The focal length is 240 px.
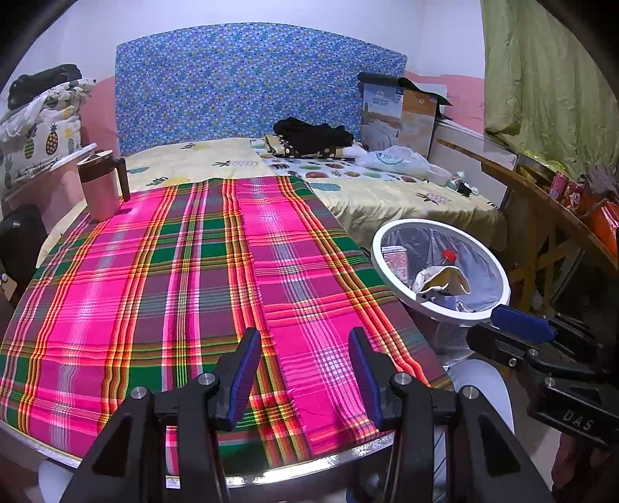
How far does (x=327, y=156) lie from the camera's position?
1.12 meters

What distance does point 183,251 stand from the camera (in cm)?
30.1

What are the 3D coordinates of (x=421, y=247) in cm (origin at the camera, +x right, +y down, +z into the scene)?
(22.8, -4.7, 43.7)

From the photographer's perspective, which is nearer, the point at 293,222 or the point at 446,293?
the point at 446,293

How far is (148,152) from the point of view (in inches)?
40.47

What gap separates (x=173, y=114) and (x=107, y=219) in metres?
1.14

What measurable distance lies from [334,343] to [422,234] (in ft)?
1.04

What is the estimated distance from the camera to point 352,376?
190 mm

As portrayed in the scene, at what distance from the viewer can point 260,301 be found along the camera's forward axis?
24.8 cm

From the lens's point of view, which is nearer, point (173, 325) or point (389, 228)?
point (173, 325)

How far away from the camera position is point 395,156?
41.41 inches

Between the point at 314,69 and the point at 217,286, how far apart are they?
1524 millimetres

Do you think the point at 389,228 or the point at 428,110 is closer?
the point at 389,228

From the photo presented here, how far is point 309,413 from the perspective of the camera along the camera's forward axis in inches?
6.29

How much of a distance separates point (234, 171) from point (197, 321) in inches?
29.62

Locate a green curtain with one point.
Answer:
(542, 77)

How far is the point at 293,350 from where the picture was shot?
0.21 meters

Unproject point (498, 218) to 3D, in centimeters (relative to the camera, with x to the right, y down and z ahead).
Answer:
(91.6, -25.4, 84.8)

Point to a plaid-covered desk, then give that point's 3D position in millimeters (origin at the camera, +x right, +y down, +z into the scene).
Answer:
[174, 290], at (-152, 22, 245)

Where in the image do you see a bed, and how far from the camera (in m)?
(387,190), 0.829 m
